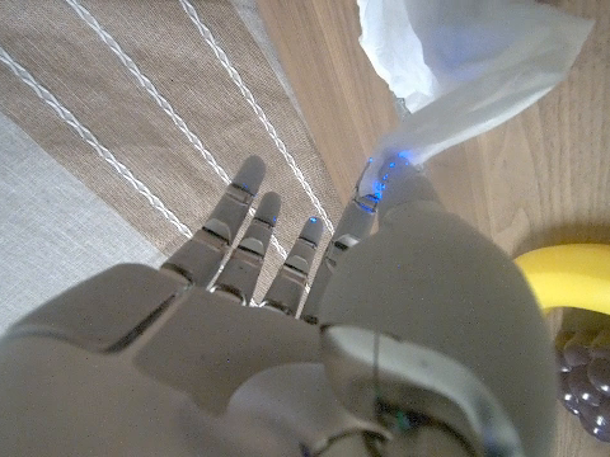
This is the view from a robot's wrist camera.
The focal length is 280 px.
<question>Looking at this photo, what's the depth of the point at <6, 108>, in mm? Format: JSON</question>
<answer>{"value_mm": 353}</answer>
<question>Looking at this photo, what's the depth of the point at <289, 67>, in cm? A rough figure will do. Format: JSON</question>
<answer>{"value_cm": 43}</answer>
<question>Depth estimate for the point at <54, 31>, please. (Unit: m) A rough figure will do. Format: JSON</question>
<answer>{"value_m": 0.35}</answer>
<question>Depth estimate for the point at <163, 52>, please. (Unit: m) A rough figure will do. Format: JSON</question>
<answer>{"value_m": 0.40}</answer>
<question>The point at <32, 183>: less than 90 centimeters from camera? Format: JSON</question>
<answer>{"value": true}</answer>
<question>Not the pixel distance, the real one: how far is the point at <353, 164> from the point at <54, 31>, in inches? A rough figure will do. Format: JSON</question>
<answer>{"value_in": 16}</answer>
